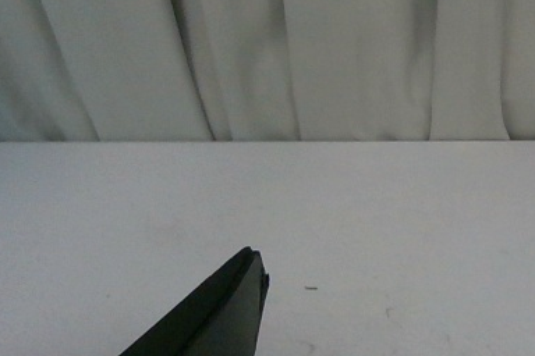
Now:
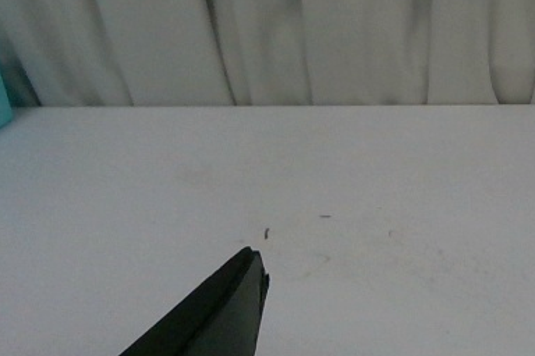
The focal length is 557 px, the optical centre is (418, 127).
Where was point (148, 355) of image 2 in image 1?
on the gripper
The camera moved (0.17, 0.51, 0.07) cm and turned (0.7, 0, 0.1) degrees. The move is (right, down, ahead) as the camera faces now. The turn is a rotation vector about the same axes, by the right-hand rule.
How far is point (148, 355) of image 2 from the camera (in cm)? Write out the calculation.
In image 1: it moves with the camera, so can't triangulate
Depth ~ 7.2 cm
